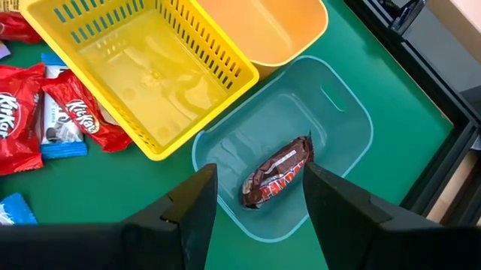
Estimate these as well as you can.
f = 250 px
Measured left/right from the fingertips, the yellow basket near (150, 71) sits 9.9 centimeters left.
